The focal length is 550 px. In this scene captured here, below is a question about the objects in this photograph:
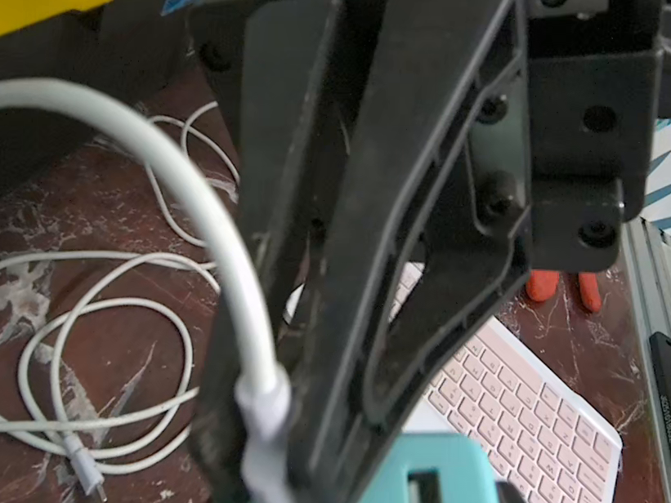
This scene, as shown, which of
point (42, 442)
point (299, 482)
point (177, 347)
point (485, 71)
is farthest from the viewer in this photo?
point (177, 347)

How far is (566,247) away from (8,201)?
314 millimetres

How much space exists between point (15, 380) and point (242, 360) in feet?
0.815

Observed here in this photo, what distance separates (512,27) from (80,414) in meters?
0.263

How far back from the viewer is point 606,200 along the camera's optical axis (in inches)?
4.52

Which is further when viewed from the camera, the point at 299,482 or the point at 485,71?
the point at 485,71

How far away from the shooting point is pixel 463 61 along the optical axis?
8.3 centimetres

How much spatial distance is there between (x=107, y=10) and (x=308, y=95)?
0.222m

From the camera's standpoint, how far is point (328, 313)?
0.072 meters

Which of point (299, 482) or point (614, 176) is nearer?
point (299, 482)

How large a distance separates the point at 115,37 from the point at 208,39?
0.223 metres

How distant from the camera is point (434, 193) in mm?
82

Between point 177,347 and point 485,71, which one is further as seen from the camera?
point 177,347

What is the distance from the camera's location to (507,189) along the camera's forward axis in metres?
0.109

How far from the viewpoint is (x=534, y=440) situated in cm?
39.0

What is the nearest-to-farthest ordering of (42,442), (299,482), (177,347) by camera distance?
(299,482)
(42,442)
(177,347)

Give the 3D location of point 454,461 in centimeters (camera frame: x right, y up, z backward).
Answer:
(1.8, -2.8, -8.3)

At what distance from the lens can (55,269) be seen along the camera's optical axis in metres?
0.313

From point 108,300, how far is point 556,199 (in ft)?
0.875

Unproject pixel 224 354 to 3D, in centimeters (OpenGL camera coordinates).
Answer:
(-1.4, -1.2, -7.5)

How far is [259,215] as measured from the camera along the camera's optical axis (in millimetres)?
83

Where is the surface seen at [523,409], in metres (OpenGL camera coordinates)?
(0.137, -0.105, -0.404)

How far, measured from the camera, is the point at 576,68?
0.103 m
